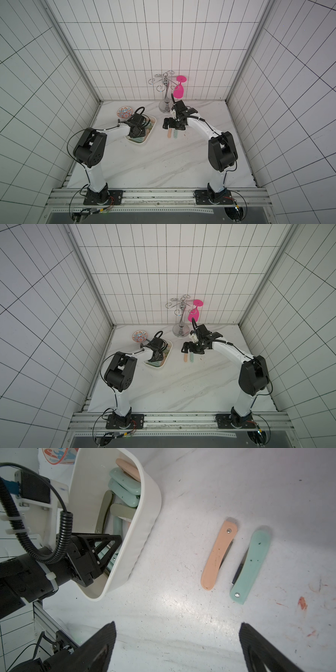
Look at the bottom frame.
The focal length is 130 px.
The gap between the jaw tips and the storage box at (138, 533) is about fifteen centimetres.
